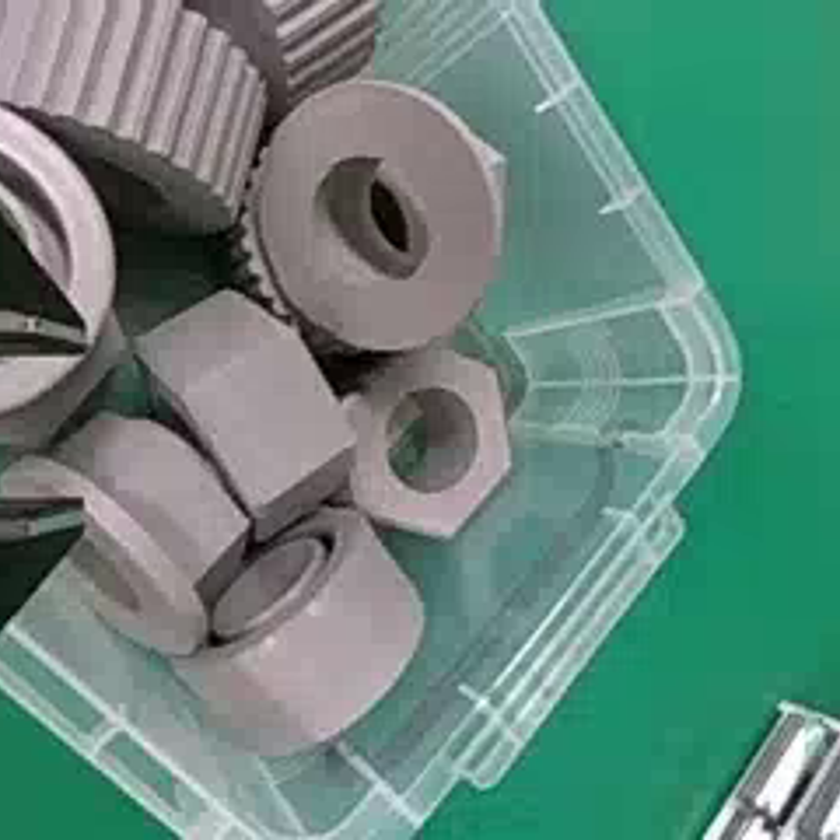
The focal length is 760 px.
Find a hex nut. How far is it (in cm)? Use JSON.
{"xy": [236, 372], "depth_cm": 27.7}
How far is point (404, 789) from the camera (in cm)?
26.1
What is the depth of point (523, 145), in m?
0.311
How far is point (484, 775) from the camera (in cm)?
27.2
